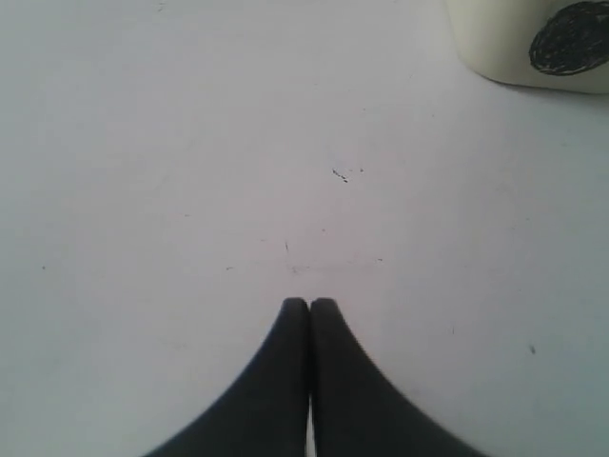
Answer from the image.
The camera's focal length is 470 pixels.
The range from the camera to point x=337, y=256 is 27 centimetres.
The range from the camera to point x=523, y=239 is 29 centimetres.
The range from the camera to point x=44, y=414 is 20 centimetres.
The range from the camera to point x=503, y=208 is 31 centimetres.
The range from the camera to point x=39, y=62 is 36 centimetres.
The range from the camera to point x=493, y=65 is 38 centimetres.
